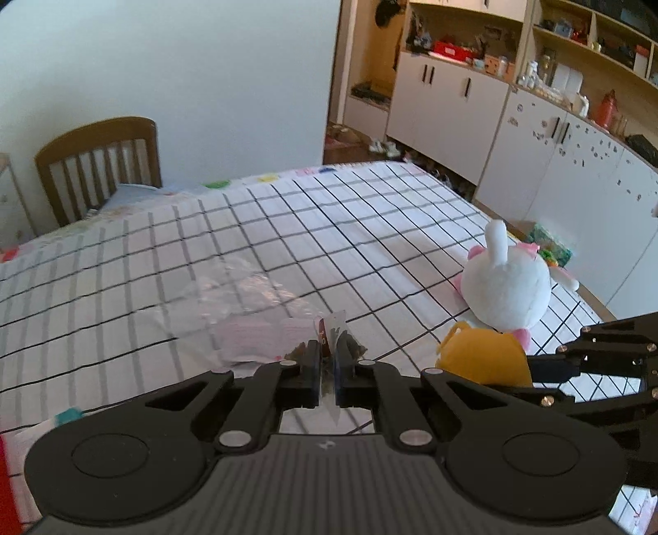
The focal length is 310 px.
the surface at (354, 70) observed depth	253.1 cm
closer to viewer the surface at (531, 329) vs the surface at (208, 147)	the surface at (531, 329)
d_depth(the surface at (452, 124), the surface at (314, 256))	155.5 cm
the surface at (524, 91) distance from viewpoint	136.3 cm
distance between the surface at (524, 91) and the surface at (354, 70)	173.3 cm
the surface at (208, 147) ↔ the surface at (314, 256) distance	90.8 cm
